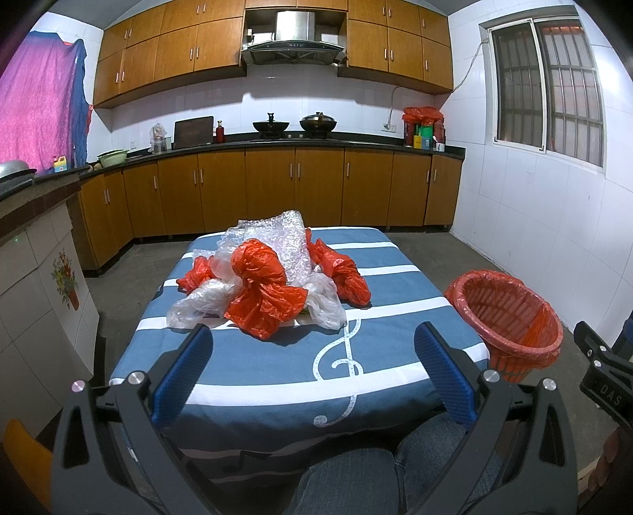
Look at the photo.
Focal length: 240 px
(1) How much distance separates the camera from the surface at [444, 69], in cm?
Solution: 157.8 centimetres or so.
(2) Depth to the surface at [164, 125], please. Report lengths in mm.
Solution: About 1819 millimetres from the camera.
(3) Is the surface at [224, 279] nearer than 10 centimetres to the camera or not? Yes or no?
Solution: no
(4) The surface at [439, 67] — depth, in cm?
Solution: 156.7 centimetres.
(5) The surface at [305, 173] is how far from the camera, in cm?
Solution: Roughly 176.9 centimetres.
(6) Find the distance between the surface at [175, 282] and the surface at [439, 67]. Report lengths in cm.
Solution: Best guess: 267.0 centimetres.
